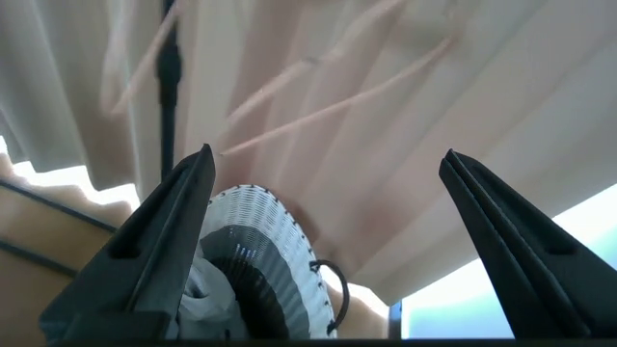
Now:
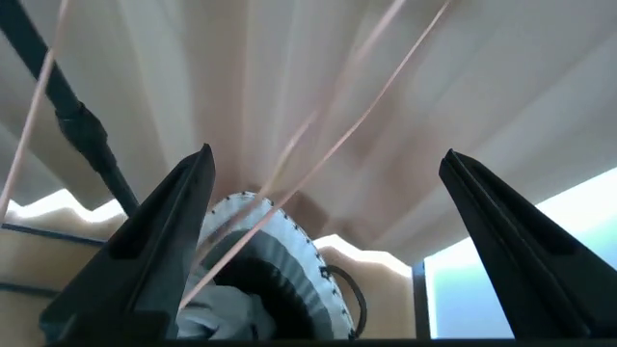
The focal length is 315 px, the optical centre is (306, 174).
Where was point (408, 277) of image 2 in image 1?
[384, 317]
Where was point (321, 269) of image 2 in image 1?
[311, 264]
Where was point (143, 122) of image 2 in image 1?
[179, 109]
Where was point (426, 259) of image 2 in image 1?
[404, 300]
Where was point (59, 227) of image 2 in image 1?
[63, 202]
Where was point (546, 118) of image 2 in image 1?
[517, 154]
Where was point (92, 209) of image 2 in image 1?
[99, 190]
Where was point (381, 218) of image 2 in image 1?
[368, 245]
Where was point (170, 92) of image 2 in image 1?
[213, 83]
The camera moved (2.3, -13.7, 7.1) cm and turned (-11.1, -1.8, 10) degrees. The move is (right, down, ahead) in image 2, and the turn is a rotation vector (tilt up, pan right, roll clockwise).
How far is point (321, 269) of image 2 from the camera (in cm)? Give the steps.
Same point in image 1: (311, 264)
Lens distortion: small
With the camera's turn undone = (311, 264) rotated by (11.1, 1.8, -10) degrees = (330, 198)
Disparity in y = 198 - 269 = -71 px
Pixels from centre = 198 - 174 = 24 px
Depth = (focal length * move down - pixels from centre * move ahead) / disparity = (315 * (-13.7) - 24 * 7.1) / (-71) = (-4315.5 - 170.4) / (-71) = -4485.9 / (-71) = 63.2 cm
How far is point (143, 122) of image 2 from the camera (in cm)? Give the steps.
Same point in image 1: (179, 109)
Lens distortion: small
With the camera's turn undone = (179, 109) rotated by (11.1, 1.8, -10) degrees = (169, 67)
Disparity in y = 67 - 122 = -55 px
Pixels from centre = 67 - 174 = -107 px
Depth = (focal length * move down - pixels from centre * move ahead) / disparity = (315 * (-13.7) - (-107) * 7.1) / (-55) = (-4315.5 - (-759.7)) / (-55) = -3555.8 / (-55) = 64.7 cm
